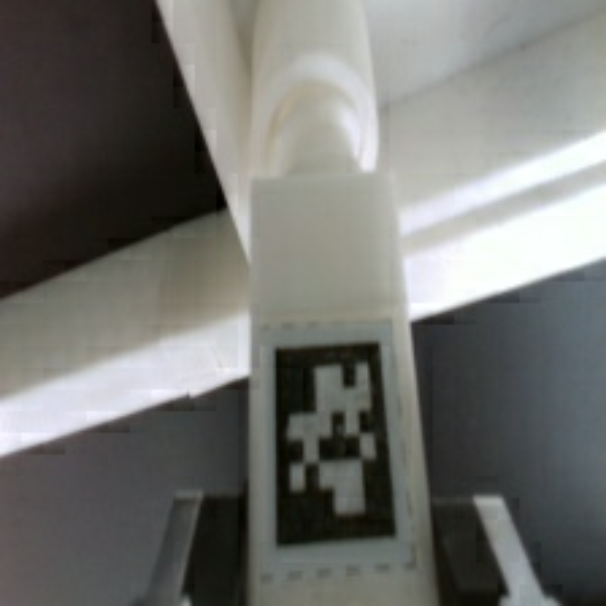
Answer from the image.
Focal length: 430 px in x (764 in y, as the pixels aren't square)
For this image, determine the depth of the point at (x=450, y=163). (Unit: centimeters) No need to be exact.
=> 12 cm
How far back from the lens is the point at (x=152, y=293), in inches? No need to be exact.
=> 6 in
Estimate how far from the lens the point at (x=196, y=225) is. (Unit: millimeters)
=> 156 mm
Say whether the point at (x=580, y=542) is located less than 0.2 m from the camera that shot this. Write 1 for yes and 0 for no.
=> 0
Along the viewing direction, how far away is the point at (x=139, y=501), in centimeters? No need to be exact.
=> 27 cm
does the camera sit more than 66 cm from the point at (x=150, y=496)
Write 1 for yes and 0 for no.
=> 0
